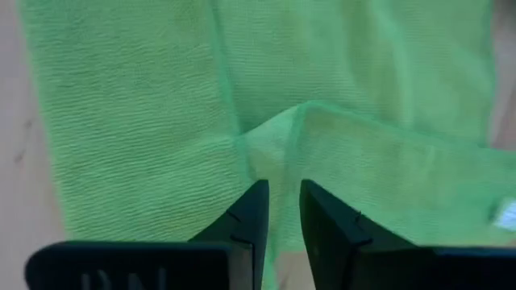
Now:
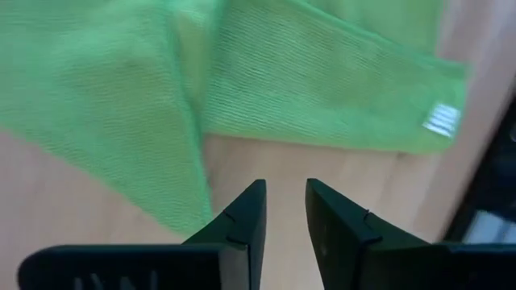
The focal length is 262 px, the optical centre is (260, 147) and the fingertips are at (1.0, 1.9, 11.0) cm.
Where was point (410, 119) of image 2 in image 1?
[475, 214]
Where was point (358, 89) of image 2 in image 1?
[418, 189]
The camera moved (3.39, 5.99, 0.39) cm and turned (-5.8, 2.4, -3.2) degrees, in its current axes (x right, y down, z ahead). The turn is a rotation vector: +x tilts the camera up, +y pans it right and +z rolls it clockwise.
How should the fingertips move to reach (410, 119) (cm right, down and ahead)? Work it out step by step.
In image 1: (475, 214)
Lens distortion: small
With the camera's turn undone = (475, 214) rotated by (5.8, -2.4, 3.2) degrees = (450, 196)
Shift in y = 196 - 119 = 77 px
Pixels from centre = 196 - 147 = 49 px
Depth = (focal length * move down - pixels from centre * move ahead) / shift = (262 * 5.99 - 49 * 0.39) / 77 = (1569.38 - 19.11) / 77 = 1550.27 / 77 = 20.1 cm
Right of the camera ~ 11.7 cm
Down from the camera ~ -2.2 cm
From the fingertips = (right, down, depth) - fingertips = (11.7, -2.2, 20.1) - (1.0, 1.9, 11.0) = (10.7, -4.1, 9.1) cm
Between the fingers? no
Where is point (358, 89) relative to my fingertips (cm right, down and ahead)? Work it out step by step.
In image 1: (418, 189)
Lens distortion: small
With the camera's turn undone = (418, 189) rotated by (5.8, -2.4, 3.2) degrees = (400, 170)
Shift in y = 170 - 89 = 81 px
Pixels from centre = 170 - 147 = 23 px
Depth = (focal length * move down - pixels from centre * move ahead) / shift = (262 * 5.99 - 23 * 0.39) / 81 = (1569.38 - 8.97) / 81 = 1560.41 / 81 = 19.3 cm
Right of the camera = (x - centre x) * depth / focal length = (358 - 260) * 19.3 / 262 = 7.2 cm
Down from the camera = (y - centre y) * depth / focal length = (89 - 147) * 19.3 / 262 = -4.3 cm
From the fingertips = (right, down, depth) - fingertips = (7.2, -4.3, 19.3) - (1.0, 1.9, 11.0) = (6.2, -6.2, 8.3) cm
Between the fingers? no
